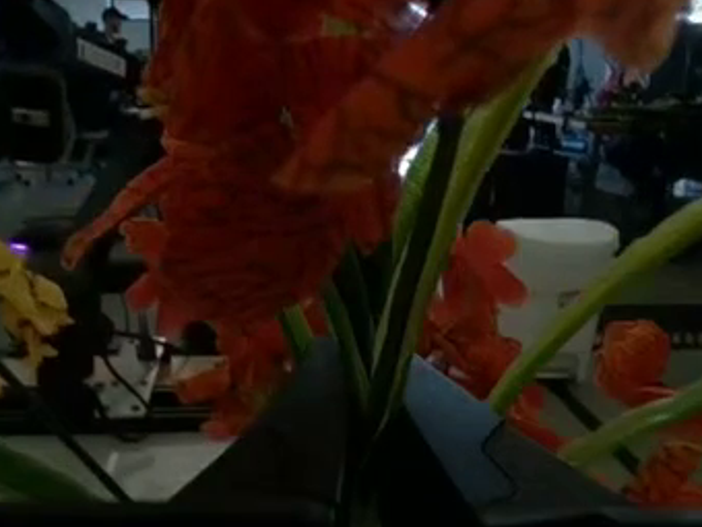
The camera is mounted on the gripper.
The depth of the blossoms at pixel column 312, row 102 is 8 centimetres.
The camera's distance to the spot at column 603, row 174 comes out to 466 centimetres.
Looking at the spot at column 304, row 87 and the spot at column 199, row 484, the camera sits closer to the spot at column 199, row 484.
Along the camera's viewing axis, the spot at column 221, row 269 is 9 centimetres out.
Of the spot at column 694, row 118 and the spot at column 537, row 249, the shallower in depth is the spot at column 537, row 249.
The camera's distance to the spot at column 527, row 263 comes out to 242 centimetres.
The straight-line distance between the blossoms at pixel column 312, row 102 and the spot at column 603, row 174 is 492 centimetres.
